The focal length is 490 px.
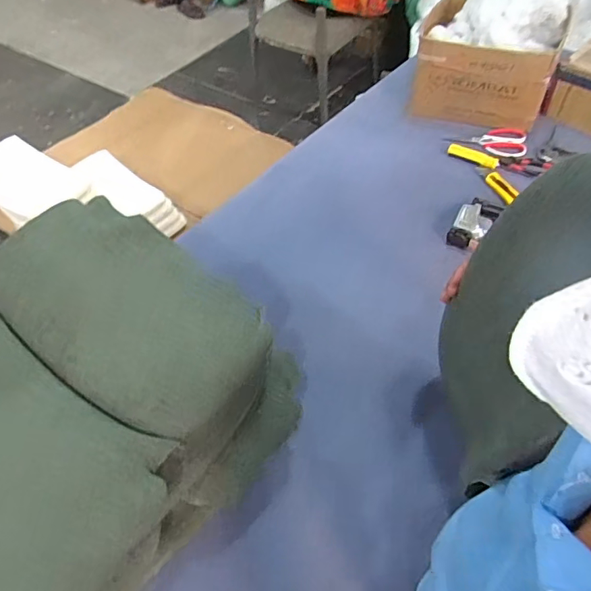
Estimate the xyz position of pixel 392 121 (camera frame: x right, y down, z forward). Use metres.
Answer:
(0.246, -0.441, 1.236)

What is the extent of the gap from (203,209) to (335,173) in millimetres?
1131

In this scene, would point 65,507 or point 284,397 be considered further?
point 284,397

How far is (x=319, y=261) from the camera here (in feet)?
3.19

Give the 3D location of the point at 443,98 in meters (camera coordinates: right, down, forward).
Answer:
(0.348, -0.464, 1.146)

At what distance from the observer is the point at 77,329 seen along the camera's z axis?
25.42 inches

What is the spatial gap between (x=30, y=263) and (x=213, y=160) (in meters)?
1.64

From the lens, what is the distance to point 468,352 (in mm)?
657

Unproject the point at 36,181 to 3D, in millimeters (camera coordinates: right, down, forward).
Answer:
(-851, -376, 1603)

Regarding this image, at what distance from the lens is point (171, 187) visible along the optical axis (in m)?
2.15

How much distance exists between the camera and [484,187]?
3.373ft

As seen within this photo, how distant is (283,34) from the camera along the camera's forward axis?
2201mm

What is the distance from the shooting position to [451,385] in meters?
0.74

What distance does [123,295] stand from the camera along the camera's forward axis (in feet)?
2.18

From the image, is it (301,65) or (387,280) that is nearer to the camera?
(387,280)

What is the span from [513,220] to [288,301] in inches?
19.13

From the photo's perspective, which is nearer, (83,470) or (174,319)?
(83,470)

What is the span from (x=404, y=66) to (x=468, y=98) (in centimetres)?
30.7

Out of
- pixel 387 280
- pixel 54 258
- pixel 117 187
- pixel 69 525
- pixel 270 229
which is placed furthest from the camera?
pixel 117 187

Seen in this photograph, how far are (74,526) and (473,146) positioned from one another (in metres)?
1.06

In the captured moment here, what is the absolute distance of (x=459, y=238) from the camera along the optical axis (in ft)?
3.13

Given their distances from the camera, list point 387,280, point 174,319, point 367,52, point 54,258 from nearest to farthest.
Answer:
point 174,319 → point 54,258 → point 387,280 → point 367,52

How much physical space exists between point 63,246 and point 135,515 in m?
0.41
